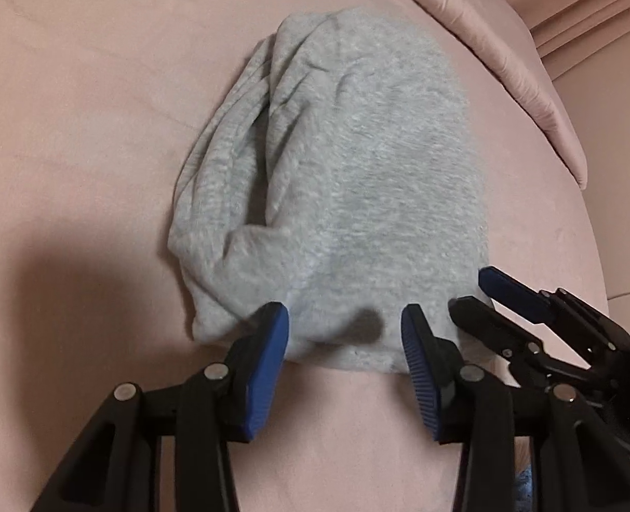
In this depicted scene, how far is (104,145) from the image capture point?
15.8 cm

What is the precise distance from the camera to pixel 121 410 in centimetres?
6.7

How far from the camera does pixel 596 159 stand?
3.479 feet

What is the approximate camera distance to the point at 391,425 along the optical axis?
210 millimetres

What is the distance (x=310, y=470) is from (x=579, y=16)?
6.331 ft

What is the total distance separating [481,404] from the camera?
65 mm

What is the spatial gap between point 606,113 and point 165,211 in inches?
73.69

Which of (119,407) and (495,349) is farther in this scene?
(495,349)

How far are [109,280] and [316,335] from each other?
114 mm

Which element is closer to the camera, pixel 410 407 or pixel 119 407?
pixel 119 407

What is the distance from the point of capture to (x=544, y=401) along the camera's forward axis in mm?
65

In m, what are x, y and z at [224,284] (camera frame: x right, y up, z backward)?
(-0.041, -0.013, -0.138)

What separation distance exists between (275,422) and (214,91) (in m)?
0.231

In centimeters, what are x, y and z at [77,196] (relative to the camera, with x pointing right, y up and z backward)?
(-13.8, 3.1, -14.4)

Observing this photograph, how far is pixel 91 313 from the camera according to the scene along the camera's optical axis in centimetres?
13.6

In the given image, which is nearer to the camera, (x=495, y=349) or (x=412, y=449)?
(x=495, y=349)

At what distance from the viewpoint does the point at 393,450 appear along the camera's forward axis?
205 millimetres
